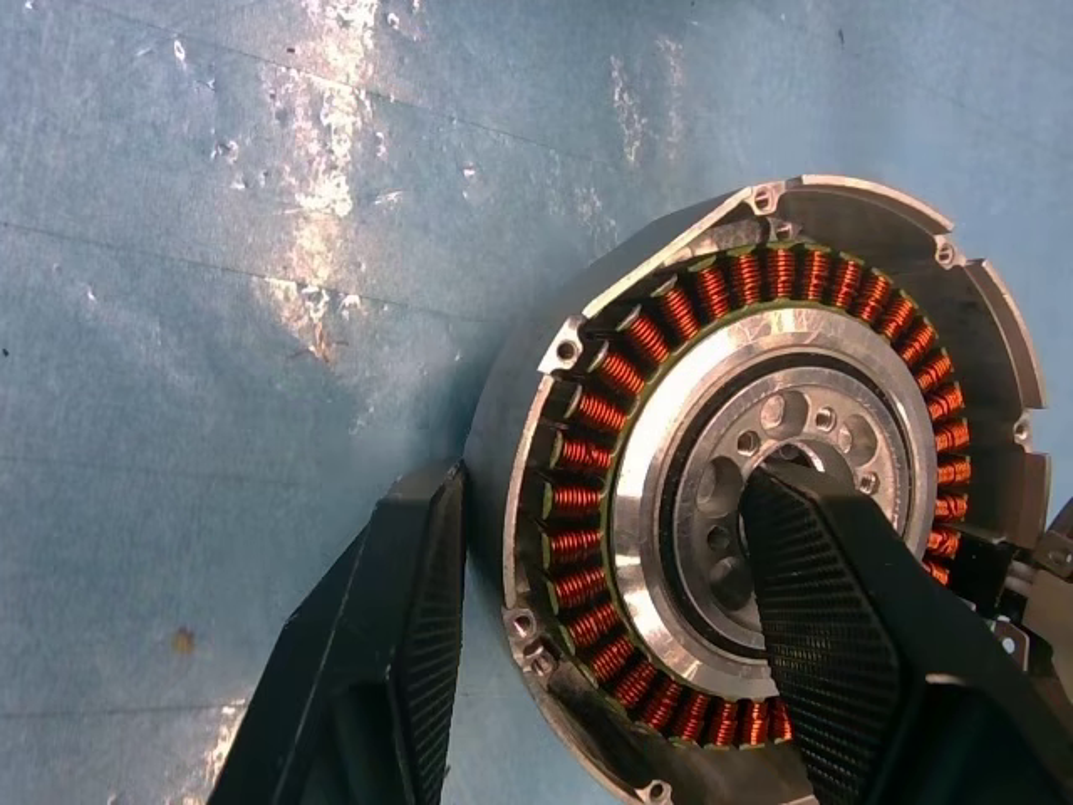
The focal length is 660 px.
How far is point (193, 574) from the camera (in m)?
0.11
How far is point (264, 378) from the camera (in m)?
0.11
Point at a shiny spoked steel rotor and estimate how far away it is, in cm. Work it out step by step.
Location: (807, 319)
Endpoints: (539, 704), (949, 236)
Size in the image = √((949 − 539)² + (704 − 236)²) = 622 px
True size ≈ 9.6 cm
Distance from the camera = focal length × true size ÷ size in the image = 660 × 9.6 ÷ 622 = 10.2 cm
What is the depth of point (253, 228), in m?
0.11
